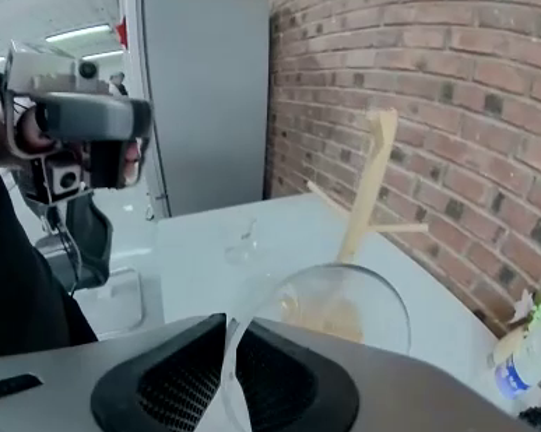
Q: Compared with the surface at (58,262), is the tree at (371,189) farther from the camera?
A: no
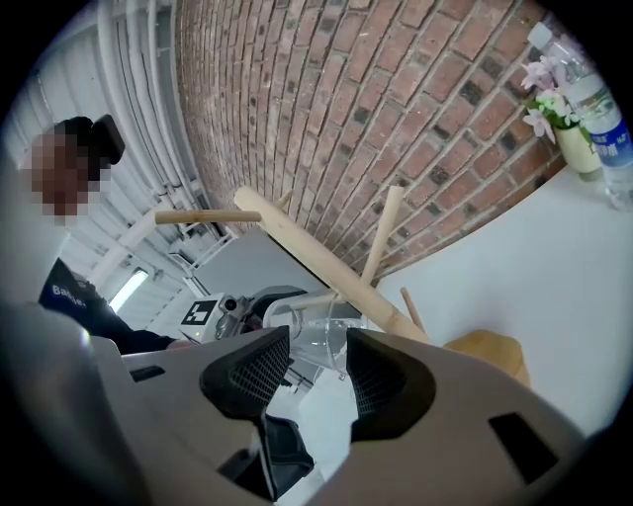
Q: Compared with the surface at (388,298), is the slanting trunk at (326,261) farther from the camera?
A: no
